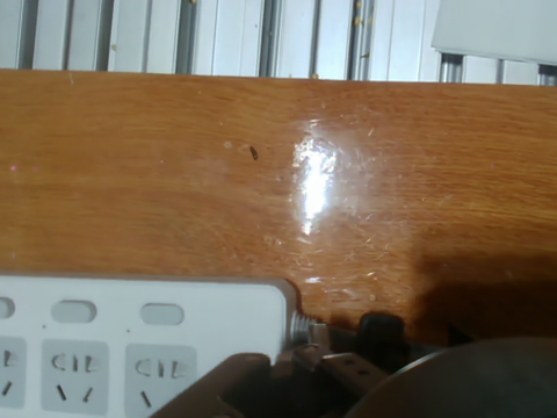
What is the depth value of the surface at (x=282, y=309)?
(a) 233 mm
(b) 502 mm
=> a
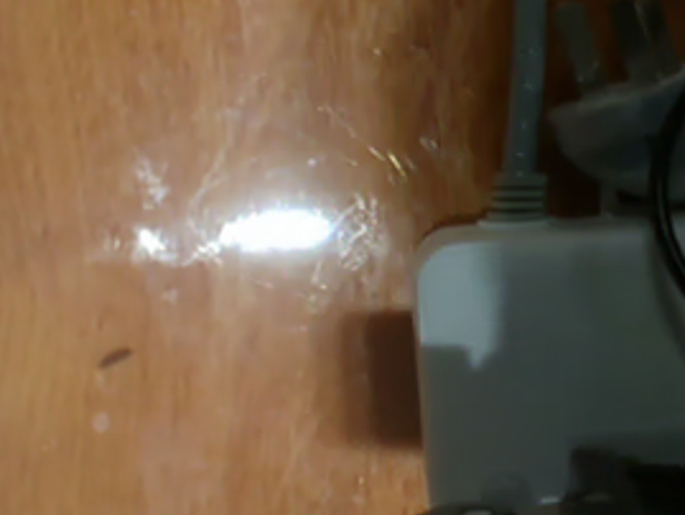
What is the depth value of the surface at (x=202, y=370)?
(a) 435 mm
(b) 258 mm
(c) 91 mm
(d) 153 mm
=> b
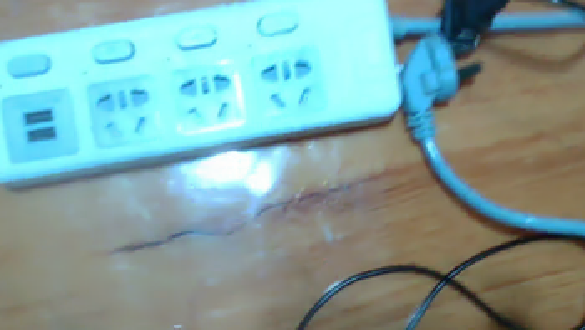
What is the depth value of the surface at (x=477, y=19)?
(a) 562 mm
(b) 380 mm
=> b
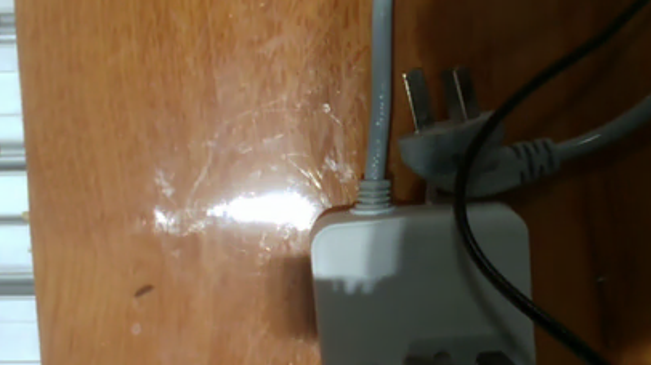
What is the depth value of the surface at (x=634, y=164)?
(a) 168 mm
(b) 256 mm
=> b
